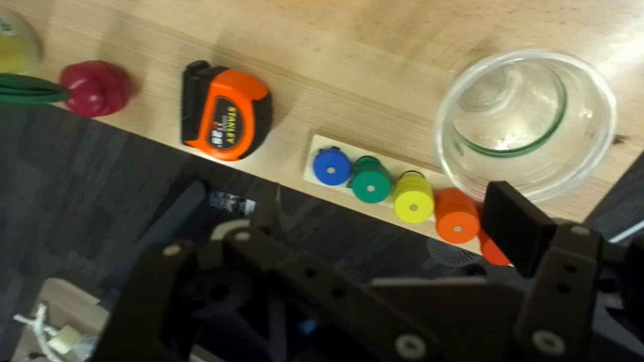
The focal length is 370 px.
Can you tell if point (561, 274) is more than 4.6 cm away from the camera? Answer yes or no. yes
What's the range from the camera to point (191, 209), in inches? 65.4 in
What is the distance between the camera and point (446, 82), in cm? 32.4 cm
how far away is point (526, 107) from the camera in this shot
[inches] 12.6 in
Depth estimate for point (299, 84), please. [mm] 349 mm
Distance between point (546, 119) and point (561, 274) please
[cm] 27.9 cm
